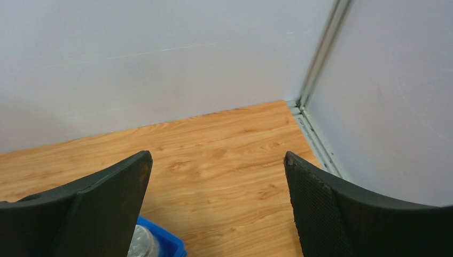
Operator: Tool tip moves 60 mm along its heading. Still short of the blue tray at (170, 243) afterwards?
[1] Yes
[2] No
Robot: [2] No
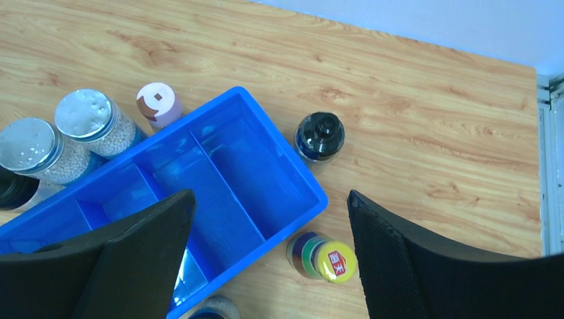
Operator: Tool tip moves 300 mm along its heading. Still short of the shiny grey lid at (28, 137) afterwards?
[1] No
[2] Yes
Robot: [1] No
